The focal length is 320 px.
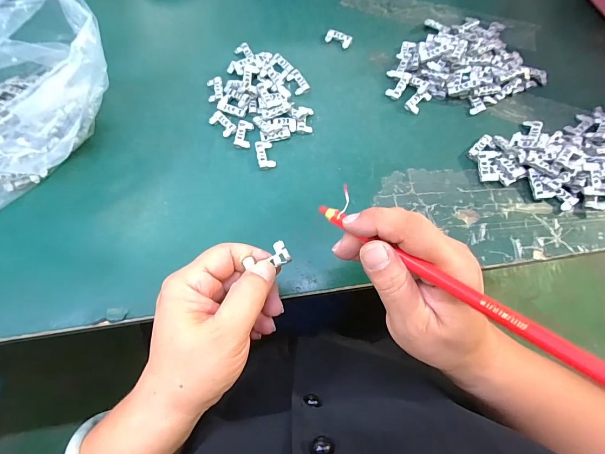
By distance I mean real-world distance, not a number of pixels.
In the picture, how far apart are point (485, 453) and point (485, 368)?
1.86 inches

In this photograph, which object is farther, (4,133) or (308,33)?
(308,33)

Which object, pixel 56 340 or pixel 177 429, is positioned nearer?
pixel 177 429

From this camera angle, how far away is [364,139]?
1.074 feet

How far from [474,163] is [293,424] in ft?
0.92

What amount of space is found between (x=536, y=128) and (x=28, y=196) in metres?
0.51

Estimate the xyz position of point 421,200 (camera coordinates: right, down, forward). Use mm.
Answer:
(113, -26, 306)

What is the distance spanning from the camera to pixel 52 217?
1.002ft

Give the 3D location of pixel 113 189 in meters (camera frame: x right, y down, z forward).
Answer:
(-0.184, -0.036, 0.314)

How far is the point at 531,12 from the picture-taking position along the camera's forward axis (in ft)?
1.28

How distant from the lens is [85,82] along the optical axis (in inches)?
11.16

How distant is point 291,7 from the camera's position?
0.40m

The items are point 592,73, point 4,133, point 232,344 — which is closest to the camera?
point 232,344

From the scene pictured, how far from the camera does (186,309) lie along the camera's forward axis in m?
0.19

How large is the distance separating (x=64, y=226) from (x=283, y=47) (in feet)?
0.97

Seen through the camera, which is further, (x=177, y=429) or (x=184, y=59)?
(x=184, y=59)

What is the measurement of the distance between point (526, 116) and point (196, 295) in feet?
1.19

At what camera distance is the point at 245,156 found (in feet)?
1.07

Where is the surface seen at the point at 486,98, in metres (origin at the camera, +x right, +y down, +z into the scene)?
(0.193, -0.135, 0.338)

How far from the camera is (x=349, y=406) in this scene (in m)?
0.20

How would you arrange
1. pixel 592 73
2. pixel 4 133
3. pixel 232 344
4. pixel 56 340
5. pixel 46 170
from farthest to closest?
pixel 56 340, pixel 592 73, pixel 46 170, pixel 4 133, pixel 232 344

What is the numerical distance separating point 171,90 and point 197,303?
0.888 feet

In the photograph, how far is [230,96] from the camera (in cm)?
34.7
